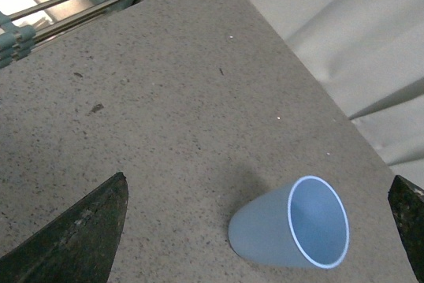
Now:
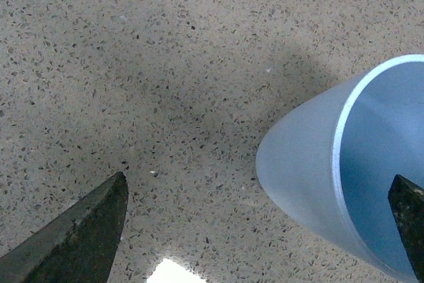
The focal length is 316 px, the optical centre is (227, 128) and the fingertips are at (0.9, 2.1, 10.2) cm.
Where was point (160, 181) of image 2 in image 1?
[176, 235]
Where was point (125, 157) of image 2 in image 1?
[159, 217]
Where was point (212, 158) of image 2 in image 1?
[205, 225]
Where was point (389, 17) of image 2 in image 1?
[294, 158]
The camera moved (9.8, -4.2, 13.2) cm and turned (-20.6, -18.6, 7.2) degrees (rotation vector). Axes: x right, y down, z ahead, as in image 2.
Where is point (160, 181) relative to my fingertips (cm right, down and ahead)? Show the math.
Same point in image 1: (176, 235)
Lens distortion: small
Corrected for the turn = (176, 235) rotated by (20.6, 18.6, -7.2) degrees = (286, 116)
Disparity in x = 286 - 160 = 126 px
Pixels from centre = 286 - 227 = 59 px
Depth = (focal length * move right - pixels from centre * move ahead) / disparity = (316 * 9.8 - 59 * 13.2) / 126 = (3096.8 - 778.8) / 126 = 2318 / 126 = 18.4 cm
Right of the camera = (x - centre x) * depth / focal length = (160 - 227) * 18.4 / 316 = -3.9 cm
Down from the camera = (y - centre y) * depth / focal length = (181 - 128) * 18.4 / 316 = 3.1 cm
Offset = (right, down, depth) - fingertips = (-3.9, 3.1, 18.4) - (0.9, 2.1, 10.2) = (-4.8, 1.0, 8.2) cm
Between the fingers? no
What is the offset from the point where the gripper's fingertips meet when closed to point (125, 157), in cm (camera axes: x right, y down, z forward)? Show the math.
Same point in image 1: (159, 217)
Lens distortion: small
Corrected for the turn = (159, 217) rotated by (20.6, 18.6, -7.2) degrees = (268, 101)
Disparity in x = 268 - 125 = 143 px
Pixels from centre = 268 - 227 = 41 px
Depth = (focal length * move right - pixels from centre * move ahead) / disparity = (316 * 9.8 - 41 * 13.2) / 143 = (3096.8 - 541.2) / 143 = 2555.6 / 143 = 17.9 cm
Right of the camera = (x - centre x) * depth / focal length = (125 - 227) * 17.9 / 316 = -5.8 cm
Down from the camera = (y - centre y) * depth / focal length = (157 - 128) * 17.9 / 316 = 1.6 cm
Offset = (right, down, depth) - fingertips = (-5.8, 1.6, 17.9) - (0.9, 2.1, 10.2) = (-6.7, -0.5, 7.7) cm
Between the fingers? no
